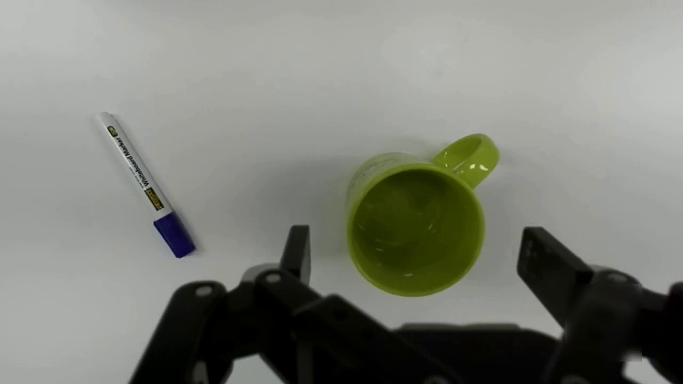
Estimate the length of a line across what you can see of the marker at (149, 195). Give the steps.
Real size: about 13.4 cm
Edges: (99, 115), (187, 255)
Apparent size = sqrt((187 - 99)^2 + (255 - 115)^2) = 165 px
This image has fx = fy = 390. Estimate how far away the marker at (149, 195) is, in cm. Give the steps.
Depth = focal length * real size / apparent size = 390 * 13.4 / 165 = 31.7 cm
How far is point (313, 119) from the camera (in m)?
0.322
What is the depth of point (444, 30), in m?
0.309
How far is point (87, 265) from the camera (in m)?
0.344
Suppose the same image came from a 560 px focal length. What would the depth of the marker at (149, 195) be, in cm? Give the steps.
Depth = focal length * real size / apparent size = 560 * 13.4 / 165 = 45.5 cm
